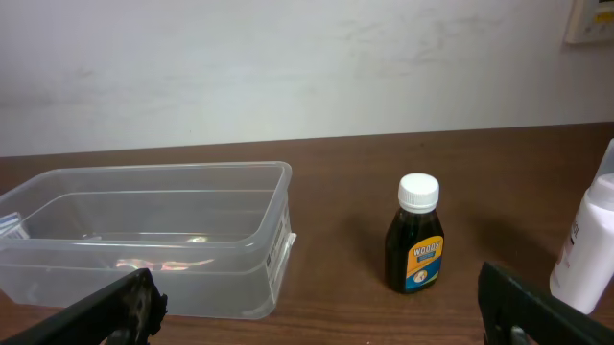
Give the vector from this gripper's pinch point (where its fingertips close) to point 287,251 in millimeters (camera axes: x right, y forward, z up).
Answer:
(-18, 240, -51)

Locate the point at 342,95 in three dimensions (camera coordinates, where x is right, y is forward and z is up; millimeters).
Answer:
(73, 586, 143)

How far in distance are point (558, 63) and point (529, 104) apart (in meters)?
0.075

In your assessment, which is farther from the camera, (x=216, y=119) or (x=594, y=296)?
(x=216, y=119)

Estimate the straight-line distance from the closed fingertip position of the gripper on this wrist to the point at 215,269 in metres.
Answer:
0.177

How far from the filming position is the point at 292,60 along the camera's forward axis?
56.7 centimetres

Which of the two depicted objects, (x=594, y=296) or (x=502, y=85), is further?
(x=502, y=85)

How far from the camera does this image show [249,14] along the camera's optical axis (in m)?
0.538

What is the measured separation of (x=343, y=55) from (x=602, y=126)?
46.6 cm

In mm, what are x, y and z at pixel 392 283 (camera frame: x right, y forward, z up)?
(83, 291, -105)

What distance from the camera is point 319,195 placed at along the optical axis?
45.1cm

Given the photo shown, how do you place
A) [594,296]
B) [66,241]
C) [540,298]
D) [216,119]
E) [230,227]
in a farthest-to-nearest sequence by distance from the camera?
[216,119] > [230,227] > [66,241] > [594,296] > [540,298]

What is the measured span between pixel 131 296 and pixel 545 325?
9.4 centimetres

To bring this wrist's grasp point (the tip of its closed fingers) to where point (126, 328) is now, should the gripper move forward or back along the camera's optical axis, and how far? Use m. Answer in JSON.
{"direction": "back", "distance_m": 0.018}

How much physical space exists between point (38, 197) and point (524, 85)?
746 mm

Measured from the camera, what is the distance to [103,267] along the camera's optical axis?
0.270m

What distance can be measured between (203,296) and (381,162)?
34.5cm

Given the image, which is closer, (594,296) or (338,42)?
(594,296)

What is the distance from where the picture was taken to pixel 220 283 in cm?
26.0

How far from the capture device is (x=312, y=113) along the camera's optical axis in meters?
0.611

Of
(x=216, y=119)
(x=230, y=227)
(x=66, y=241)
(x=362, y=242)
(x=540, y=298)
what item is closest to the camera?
(x=540, y=298)

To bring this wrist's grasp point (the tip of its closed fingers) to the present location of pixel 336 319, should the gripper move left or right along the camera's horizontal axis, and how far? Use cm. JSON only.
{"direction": "right", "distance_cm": 2.9}

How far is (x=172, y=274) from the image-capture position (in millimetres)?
263

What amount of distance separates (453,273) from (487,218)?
4.07 inches

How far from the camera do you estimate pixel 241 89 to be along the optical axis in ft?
1.983

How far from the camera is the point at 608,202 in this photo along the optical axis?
212 mm

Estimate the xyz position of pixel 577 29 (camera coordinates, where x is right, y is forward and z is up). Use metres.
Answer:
(0.423, 0.479, 0.221)
